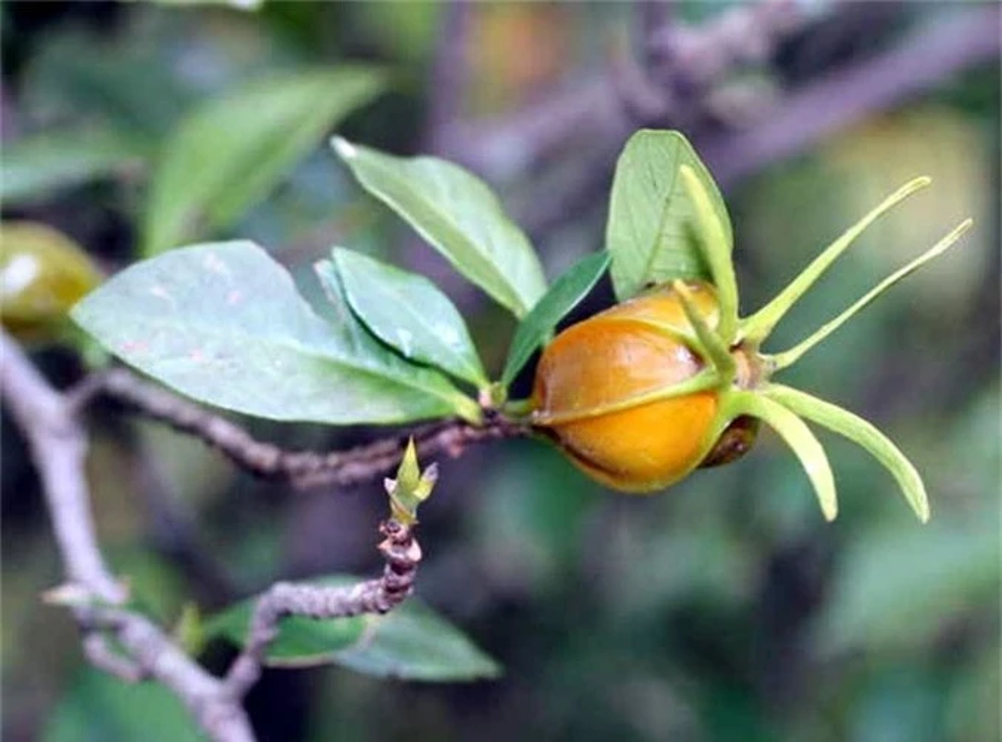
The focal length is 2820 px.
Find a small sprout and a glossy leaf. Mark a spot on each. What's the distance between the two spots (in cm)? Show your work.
Small sprout: pixel (410, 486), depth ≈ 26.8 cm
Glossy leaf: pixel (254, 343), depth ≈ 30.6 cm
Offset across the image ≈ 2.3 cm
Depth offset = 30.6 − 26.8 = 3.8 cm
Distance = √(offset across the image² + depth offset²) = √(2.3² + 3.8²) = 4.4 cm
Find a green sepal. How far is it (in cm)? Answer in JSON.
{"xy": [714, 251], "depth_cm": 27.3}
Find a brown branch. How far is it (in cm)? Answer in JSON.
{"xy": [281, 457], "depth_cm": 32.9}
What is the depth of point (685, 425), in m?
0.280
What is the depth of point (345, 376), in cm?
30.7
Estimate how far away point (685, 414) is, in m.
0.280
